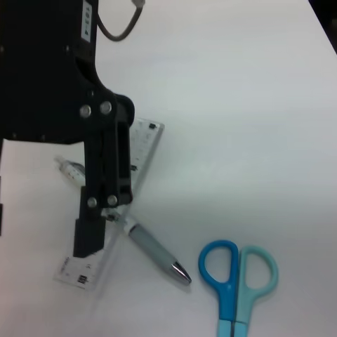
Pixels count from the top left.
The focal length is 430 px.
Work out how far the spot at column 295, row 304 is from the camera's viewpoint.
29.0 cm
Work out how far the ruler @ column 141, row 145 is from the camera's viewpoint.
35.8 cm
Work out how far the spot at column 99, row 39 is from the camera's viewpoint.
43.8 cm
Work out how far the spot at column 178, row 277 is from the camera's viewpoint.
30.0 cm
